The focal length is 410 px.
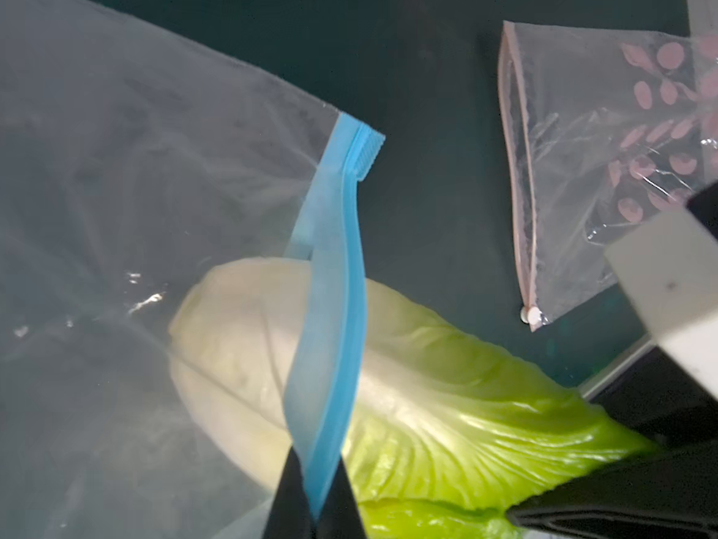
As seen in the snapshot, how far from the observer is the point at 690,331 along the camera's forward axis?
4.00 inches

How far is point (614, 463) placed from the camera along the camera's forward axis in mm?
155

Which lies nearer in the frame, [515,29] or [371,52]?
[371,52]

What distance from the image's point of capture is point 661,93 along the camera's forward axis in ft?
1.472

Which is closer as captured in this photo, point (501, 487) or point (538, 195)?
point (501, 487)

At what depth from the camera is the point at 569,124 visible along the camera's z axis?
39.2 cm

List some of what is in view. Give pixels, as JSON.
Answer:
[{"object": "clear zipper bag", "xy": [17, 202]}, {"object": "blue zip strip", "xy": [335, 263]}]

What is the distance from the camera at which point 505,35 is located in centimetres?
34.2

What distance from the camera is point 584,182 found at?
423 mm

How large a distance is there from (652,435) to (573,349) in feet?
1.054

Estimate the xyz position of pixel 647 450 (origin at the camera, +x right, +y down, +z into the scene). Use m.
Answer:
(0.095, 0.056, 0.155)

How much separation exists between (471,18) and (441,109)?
3.06 inches

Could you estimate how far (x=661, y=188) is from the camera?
1.559 feet

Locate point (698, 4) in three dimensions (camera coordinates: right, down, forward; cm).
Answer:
(41.4, -30.8, 53.7)

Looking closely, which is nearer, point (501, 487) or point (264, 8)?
point (501, 487)

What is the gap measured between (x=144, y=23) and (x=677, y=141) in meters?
0.526

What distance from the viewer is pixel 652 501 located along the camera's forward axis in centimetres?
14.6
